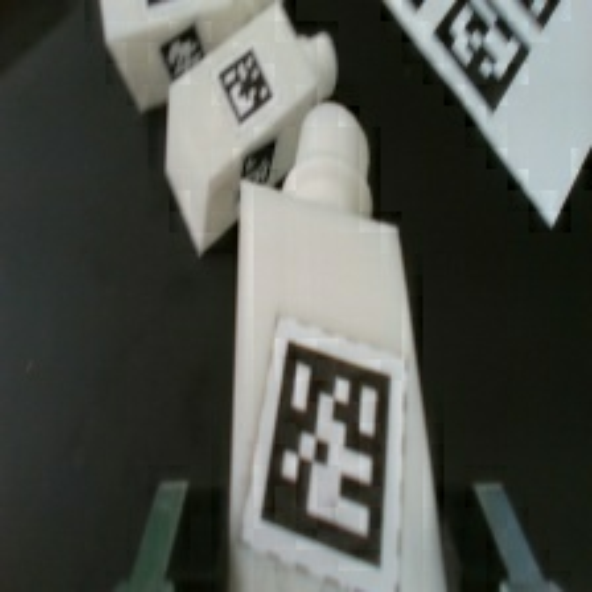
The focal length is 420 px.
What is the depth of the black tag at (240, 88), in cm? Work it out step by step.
Real size ≈ 1.8 cm
Endpoints: (228, 95), (263, 77)
Size in pixels = √((263 - 228)² + (95 - 77)²) = 39 px
Depth = focal length · real size / size in pixels = 420 · 1.8 / 39 = 19.4 cm
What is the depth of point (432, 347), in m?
0.219
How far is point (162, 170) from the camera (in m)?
0.225
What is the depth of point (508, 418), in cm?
21.4
